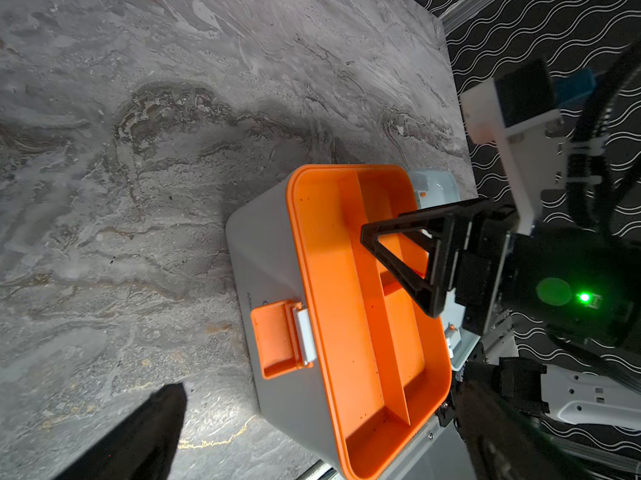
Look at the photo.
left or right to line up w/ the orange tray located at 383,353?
right
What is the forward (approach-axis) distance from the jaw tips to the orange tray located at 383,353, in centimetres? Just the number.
12.5
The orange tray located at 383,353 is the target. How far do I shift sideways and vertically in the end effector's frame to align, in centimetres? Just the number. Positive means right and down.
[5.1, 11.4]
